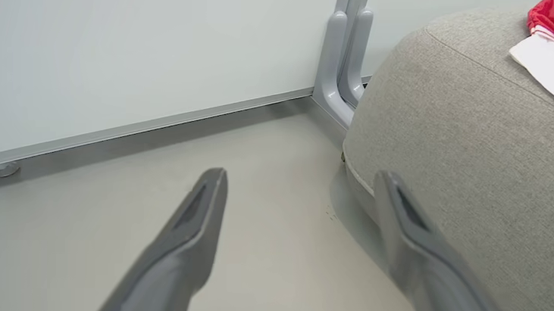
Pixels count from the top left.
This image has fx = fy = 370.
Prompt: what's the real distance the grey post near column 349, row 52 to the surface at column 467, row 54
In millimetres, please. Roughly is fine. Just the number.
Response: 360

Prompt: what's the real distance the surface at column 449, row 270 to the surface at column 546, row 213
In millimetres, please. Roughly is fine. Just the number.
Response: 306

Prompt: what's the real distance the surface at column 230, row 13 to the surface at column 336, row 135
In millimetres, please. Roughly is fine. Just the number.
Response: 304

